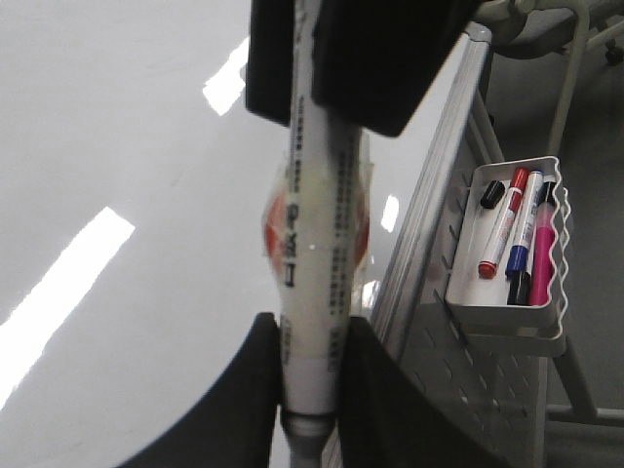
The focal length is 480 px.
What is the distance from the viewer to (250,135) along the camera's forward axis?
1.011 feet

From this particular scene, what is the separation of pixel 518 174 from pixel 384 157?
286 mm

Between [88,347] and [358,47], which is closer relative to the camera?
[358,47]

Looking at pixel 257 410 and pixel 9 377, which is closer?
pixel 257 410

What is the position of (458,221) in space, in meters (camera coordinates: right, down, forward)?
(0.159, 0.008, 0.524)

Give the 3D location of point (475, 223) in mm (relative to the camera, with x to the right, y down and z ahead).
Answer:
(180, 10, 533)

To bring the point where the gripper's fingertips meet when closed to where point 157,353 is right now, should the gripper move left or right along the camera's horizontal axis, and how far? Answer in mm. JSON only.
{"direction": "left", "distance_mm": 68}

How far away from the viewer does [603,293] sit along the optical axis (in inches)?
50.34

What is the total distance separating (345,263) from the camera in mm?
95

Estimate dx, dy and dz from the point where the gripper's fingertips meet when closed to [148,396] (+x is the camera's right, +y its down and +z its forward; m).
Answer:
(-0.068, 0.043, 0.086)

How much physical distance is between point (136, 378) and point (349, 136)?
0.16 m

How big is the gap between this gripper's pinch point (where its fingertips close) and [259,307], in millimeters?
124

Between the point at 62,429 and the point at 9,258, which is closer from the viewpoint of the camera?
the point at 62,429

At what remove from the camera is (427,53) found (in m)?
0.09

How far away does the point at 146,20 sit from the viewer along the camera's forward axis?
0.35 metres

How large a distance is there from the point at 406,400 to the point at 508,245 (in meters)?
0.45

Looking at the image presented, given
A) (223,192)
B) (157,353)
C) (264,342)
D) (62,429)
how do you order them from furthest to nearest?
(223,192), (157,353), (62,429), (264,342)

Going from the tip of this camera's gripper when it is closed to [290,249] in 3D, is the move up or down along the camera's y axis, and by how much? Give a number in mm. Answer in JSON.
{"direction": "up", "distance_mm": 26}

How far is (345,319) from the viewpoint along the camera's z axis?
3.89 inches

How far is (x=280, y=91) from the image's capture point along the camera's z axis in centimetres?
11.6

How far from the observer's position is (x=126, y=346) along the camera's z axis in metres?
0.21

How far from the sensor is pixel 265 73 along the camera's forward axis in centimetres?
11.6

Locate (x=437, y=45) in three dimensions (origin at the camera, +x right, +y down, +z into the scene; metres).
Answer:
(0.024, -0.033, 0.095)

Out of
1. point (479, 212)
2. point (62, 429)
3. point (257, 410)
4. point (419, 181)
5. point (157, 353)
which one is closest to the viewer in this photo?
point (257, 410)

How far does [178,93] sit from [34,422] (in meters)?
0.21

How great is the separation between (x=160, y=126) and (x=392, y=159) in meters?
0.15

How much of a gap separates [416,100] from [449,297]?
1.269ft
